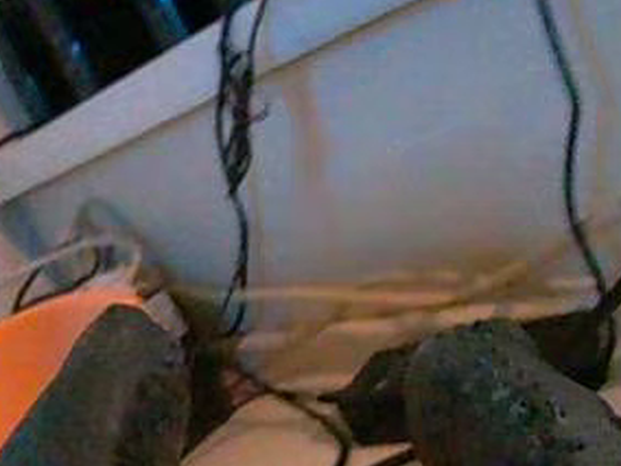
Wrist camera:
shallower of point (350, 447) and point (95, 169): point (350, 447)
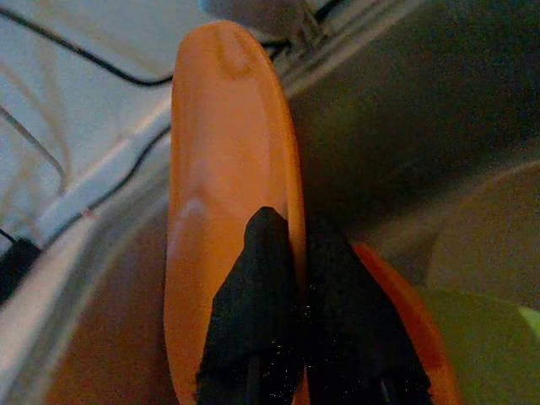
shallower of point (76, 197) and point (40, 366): point (40, 366)
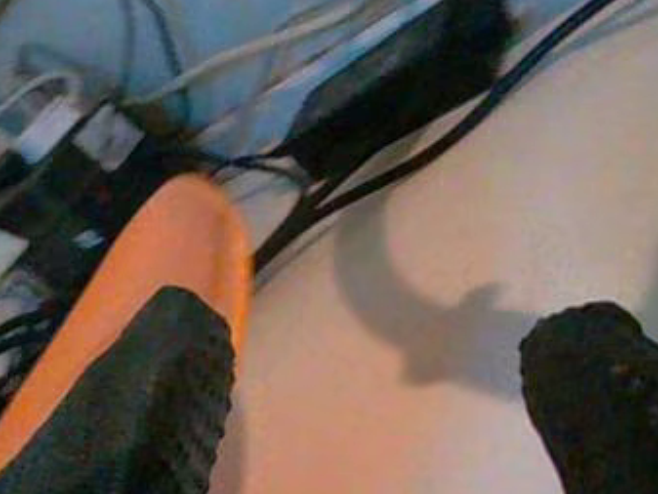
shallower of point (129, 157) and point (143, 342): point (143, 342)
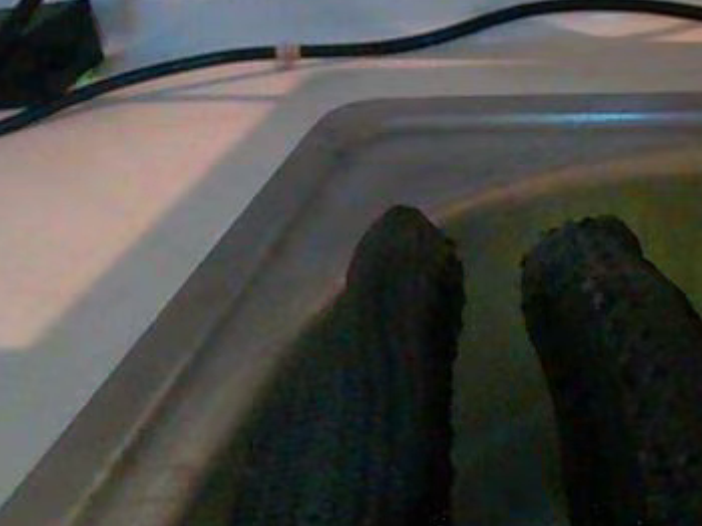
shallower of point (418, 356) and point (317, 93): point (418, 356)
